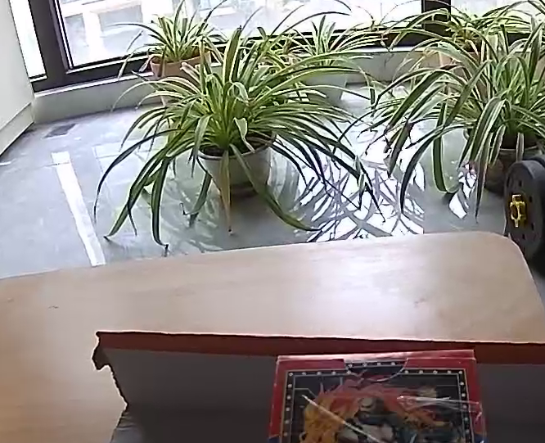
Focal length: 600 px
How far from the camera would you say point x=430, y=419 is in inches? 5.3 inches.
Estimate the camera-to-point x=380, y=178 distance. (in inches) 44.9 inches.
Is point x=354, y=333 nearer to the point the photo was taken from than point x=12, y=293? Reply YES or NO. YES.
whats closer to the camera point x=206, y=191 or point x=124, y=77 Point x=206, y=191.
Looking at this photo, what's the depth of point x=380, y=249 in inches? 15.4 inches.
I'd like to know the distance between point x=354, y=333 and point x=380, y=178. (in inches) 33.1 inches.
